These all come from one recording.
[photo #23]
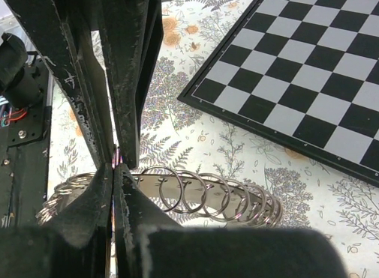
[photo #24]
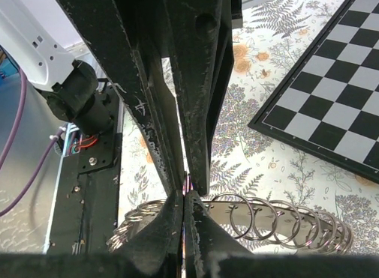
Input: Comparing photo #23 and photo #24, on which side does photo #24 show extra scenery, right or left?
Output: Left.
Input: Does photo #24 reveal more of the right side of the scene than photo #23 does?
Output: No.
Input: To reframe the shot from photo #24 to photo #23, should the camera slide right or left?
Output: Right.
